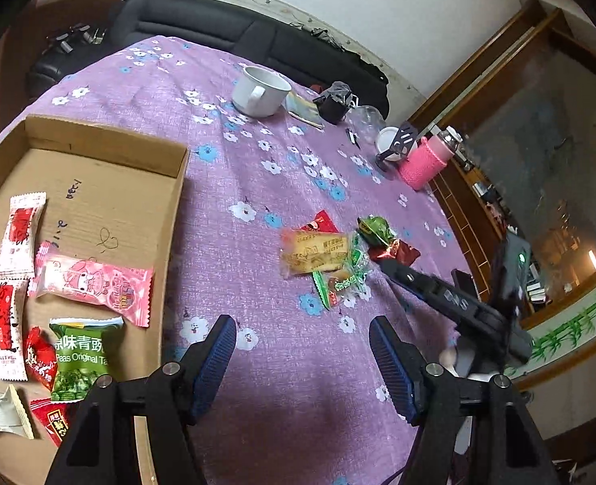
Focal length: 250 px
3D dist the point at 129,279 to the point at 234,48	54 inches
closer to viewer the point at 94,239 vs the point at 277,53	The point at 94,239
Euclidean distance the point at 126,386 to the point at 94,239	5 inches
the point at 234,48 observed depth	39 inches
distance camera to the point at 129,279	5 inches
